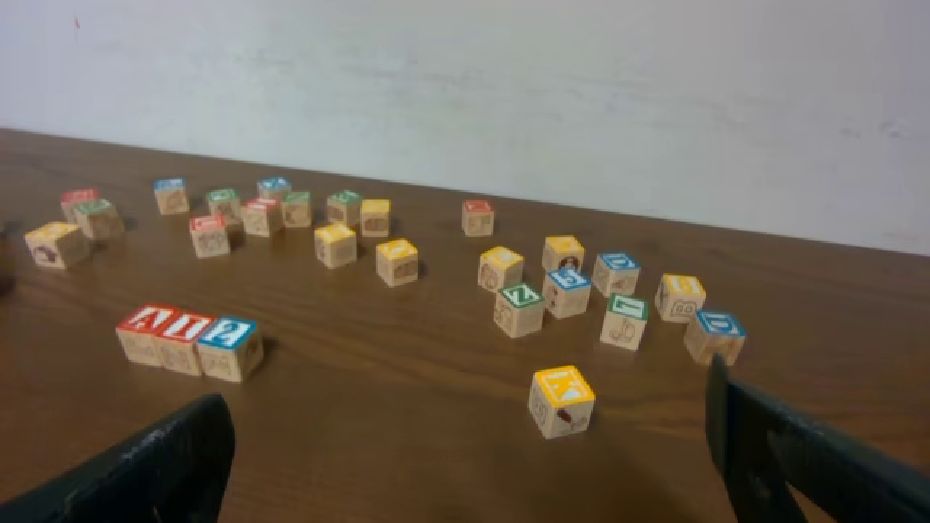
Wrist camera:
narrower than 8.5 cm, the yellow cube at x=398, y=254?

Yes

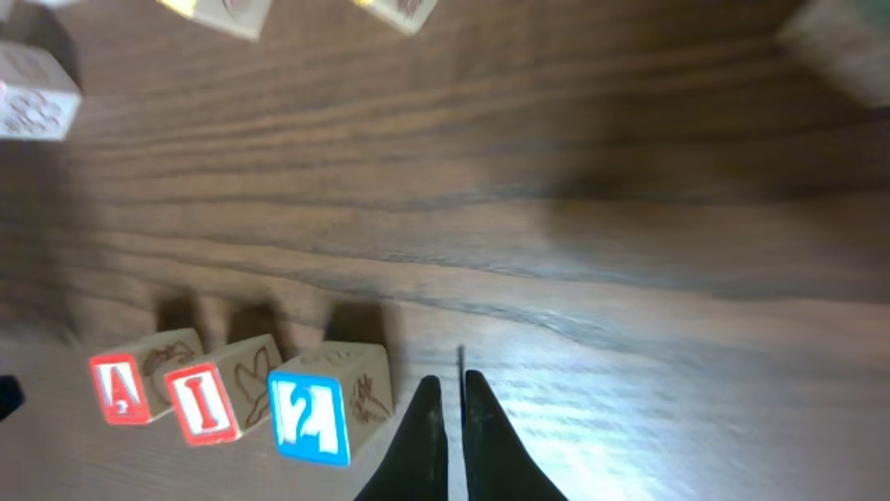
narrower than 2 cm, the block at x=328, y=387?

No

